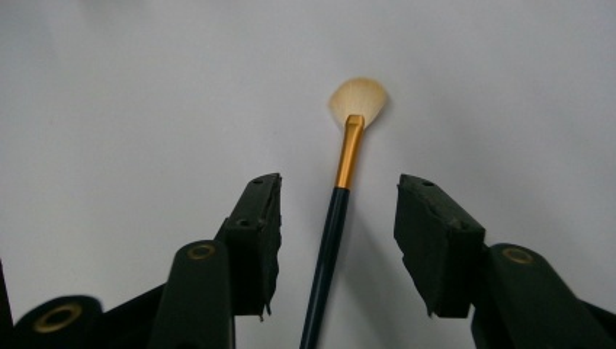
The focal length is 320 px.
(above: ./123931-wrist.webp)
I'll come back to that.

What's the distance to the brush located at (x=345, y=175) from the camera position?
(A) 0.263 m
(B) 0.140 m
B
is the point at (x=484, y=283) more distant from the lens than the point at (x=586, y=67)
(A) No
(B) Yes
A
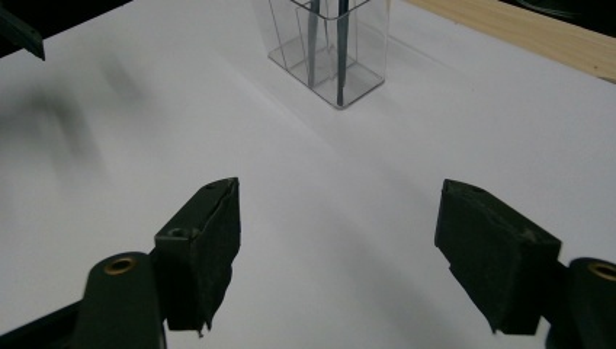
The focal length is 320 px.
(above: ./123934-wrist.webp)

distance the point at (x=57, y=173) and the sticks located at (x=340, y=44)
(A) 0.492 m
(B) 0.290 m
B
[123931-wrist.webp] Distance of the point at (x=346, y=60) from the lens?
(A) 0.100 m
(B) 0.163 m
B
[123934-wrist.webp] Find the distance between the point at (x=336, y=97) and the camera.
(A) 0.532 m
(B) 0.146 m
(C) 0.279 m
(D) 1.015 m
C
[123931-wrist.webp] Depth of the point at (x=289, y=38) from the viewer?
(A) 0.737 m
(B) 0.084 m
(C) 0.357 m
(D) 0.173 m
D
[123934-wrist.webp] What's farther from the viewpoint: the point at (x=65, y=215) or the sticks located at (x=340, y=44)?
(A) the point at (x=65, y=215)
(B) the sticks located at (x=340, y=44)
A
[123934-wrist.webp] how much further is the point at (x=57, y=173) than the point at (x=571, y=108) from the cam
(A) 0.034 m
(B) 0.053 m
B
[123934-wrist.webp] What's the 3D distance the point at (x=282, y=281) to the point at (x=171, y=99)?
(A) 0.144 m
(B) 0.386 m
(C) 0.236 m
C
